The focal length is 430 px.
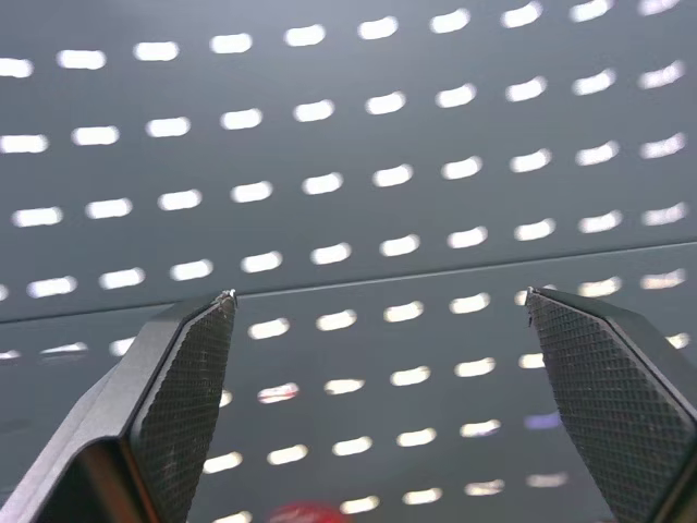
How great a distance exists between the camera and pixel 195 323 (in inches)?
3.05

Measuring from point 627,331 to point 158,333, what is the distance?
0.261ft

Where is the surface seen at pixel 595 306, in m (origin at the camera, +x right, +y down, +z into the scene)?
(0.046, 0.008, 0.081)

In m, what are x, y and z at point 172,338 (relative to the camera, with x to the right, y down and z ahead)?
(-0.030, 0.013, 0.072)

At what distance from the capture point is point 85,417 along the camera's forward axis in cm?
5.9

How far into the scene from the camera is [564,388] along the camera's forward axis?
0.290ft

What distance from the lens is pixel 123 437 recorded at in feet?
0.187

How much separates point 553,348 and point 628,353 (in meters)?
0.025

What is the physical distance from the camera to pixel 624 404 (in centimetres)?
6.8

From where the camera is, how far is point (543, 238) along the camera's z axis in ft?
0.618

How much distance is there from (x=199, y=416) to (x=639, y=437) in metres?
0.072

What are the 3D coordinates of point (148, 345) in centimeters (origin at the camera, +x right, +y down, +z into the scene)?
(-3.3, 1.4, 7.0)

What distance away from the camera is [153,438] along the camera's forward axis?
0.061m

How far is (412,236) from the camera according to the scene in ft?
0.613

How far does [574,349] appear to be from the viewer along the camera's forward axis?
8.4 centimetres

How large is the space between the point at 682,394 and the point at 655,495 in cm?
1.7

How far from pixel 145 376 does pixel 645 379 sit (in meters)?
0.075
